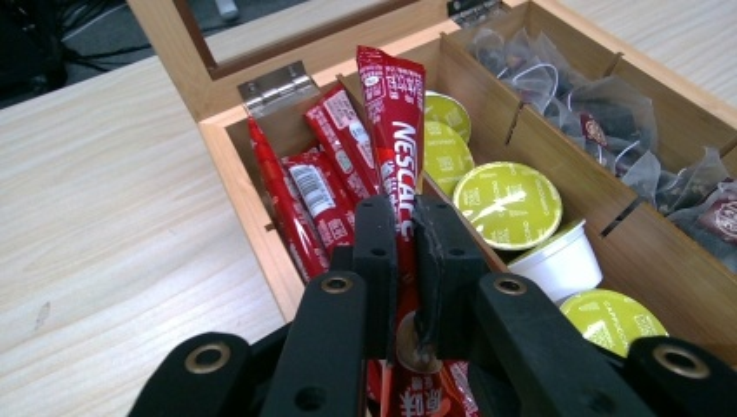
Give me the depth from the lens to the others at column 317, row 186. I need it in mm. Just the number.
177

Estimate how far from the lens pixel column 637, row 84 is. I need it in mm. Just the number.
201

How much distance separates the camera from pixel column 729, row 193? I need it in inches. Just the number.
6

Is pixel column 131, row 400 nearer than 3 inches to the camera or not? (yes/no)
No.

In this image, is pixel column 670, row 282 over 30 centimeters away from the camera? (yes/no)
No.

